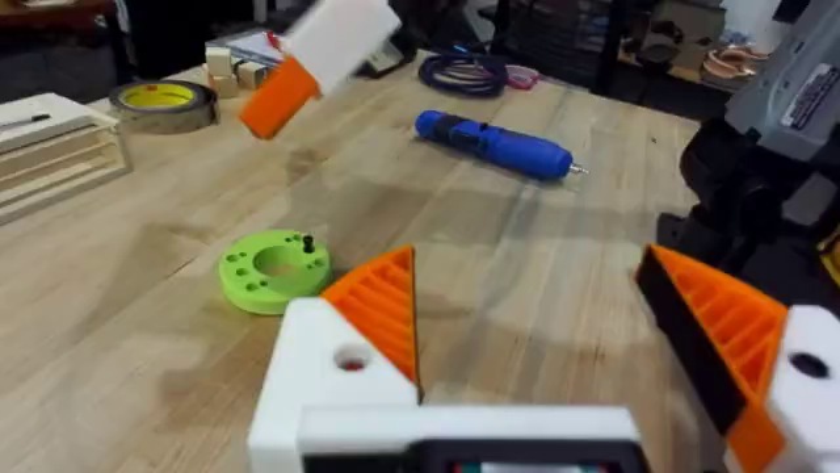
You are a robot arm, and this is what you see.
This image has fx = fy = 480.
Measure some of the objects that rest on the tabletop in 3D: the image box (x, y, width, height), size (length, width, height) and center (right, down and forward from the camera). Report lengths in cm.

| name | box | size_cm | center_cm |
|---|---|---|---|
| green plastic ring | [218, 230, 113, 85] | [8.4, 7.9, 2.1] | [-11.7, 3.1, 38.6] |

